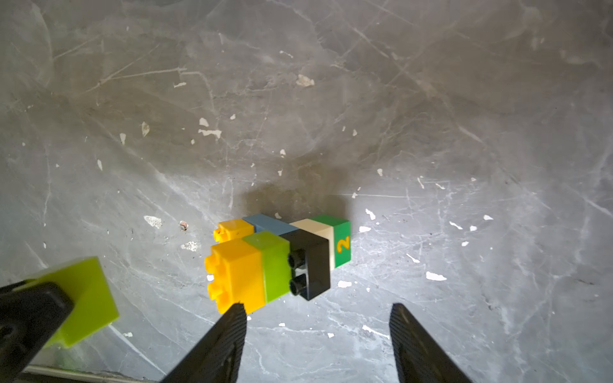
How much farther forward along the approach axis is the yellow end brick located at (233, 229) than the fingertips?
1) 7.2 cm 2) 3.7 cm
1)
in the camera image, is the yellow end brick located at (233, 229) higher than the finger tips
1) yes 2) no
1)
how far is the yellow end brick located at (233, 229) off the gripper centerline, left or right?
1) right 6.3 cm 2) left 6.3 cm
2)
